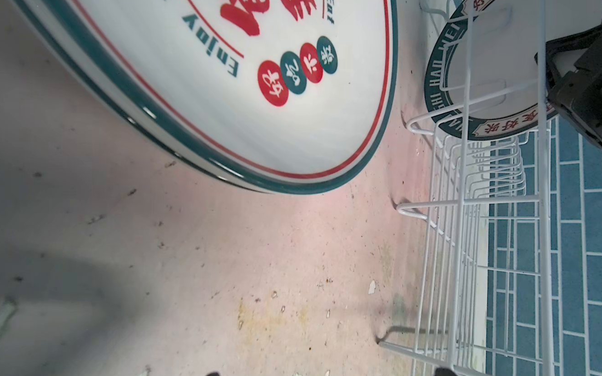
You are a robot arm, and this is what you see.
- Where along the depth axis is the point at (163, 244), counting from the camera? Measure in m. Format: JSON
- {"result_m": 0.12}
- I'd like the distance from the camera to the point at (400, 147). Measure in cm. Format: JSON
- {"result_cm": 29}
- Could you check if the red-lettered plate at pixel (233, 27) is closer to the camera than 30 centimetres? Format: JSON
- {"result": true}
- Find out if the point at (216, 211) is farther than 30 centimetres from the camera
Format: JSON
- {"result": false}
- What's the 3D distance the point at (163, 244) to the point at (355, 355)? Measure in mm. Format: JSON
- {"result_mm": 165}
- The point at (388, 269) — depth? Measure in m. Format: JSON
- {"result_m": 0.26}
